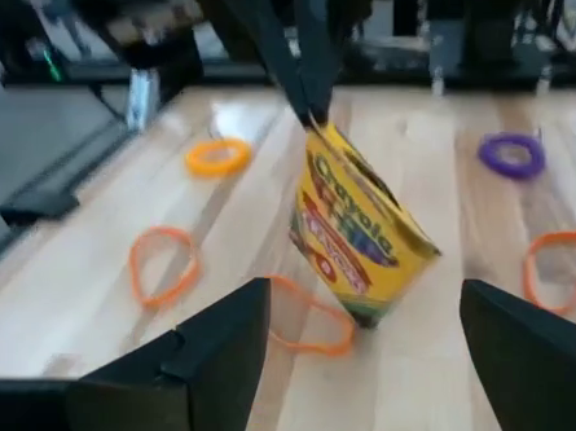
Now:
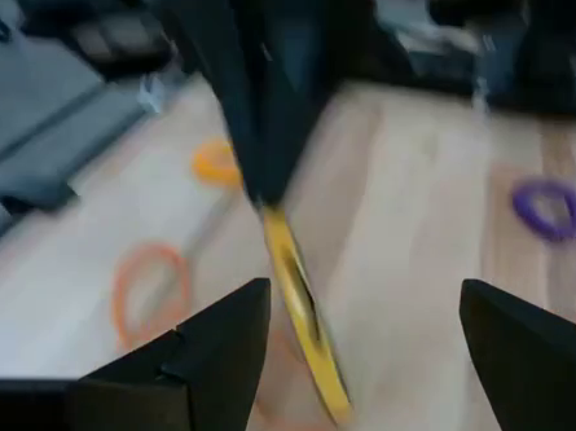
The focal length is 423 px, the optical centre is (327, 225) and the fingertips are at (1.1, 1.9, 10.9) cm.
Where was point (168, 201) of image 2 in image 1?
[169, 196]
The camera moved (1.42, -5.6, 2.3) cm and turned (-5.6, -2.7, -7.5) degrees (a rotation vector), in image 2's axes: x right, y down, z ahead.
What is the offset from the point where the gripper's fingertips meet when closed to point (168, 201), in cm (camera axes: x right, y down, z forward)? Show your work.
Same point in image 1: (169, 196)
Lens distortion: small
Without the rotation = (169, 196) rotated by (5.6, 2.7, 7.5) degrees = (197, 136)
Parallax in y = 136 - 201 = -65 px
Pixels from centre = 136 - 225 = -89 px
Depth = (focal length * move down - pixels from centre * move ahead) / parallax = (423 * (-5.6) - (-89) * 2.3) / (-65) = (-2368.8 - (-204.7)) / (-65) = -2164.1 / (-65) = 33.3 cm
Right of the camera = (x - centre x) * depth / focal length = (168 - 327) * 33.3 / 423 = -12.5 cm
Down from the camera = (y - centre y) * depth / focal length = (201 - 225) * 33.3 / 423 = -1.9 cm
From the fingertips = (right, down, depth) - fingertips = (-12.5, -1.9, 33.3) - (1.1, 1.9, 10.9) = (-13.6, -3.8, 22.4) cm
Would closing now pinch that exact spot? no
